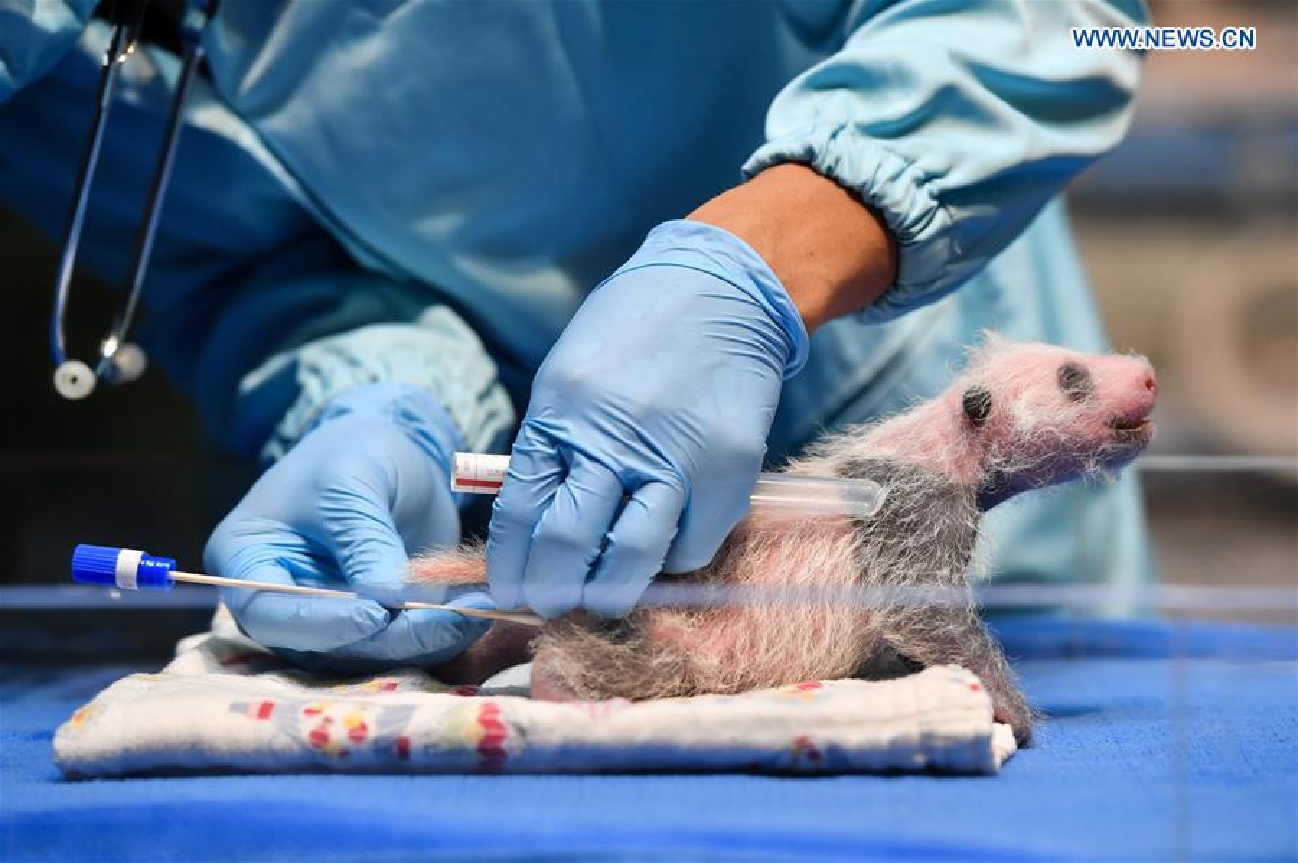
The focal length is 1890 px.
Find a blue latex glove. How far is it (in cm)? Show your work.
Position in the image: (643, 426)
Opposite edges: (540, 611), (747, 247)
Size in the image = sqrt((747 - 540)**2 + (611 - 247)**2) = 419 px
Real size ~ 14.5 cm
Depth = focal length * real size / size in the image = 1890 * 14.5 / 419 = 65.4 cm
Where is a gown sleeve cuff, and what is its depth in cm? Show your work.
Position in the image: (893, 204)
Opposite edges: (809, 132), (954, 287)
Size in the image = sqrt((954 - 809)**2 + (287 - 132)**2) = 212 px
Real size ~ 8.2 cm
Depth = focal length * real size / size in the image = 1890 * 8.2 / 212 = 73.1 cm
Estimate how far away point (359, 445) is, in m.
0.741
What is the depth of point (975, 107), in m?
0.759
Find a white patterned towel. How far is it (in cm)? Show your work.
Position in the image: (515, 733)
Opposite edges: (75, 719), (1013, 741)
Size in the image = sqrt((1013 - 75)**2 + (741 - 719)**2) = 938 px
Real size ~ 29.6 cm
Depth = focal length * real size / size in the image = 1890 * 29.6 / 938 = 59.6 cm
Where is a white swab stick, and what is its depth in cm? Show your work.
Position in the image: (346, 593)
Opposite edges: (170, 573), (540, 619)
Size in the image = sqrt((540 - 170)**2 + (619 - 573)**2) = 373 px
Real size ~ 12.8 cm
Depth = focal length * real size / size in the image = 1890 * 12.8 / 373 = 64.9 cm
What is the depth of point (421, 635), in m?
0.679
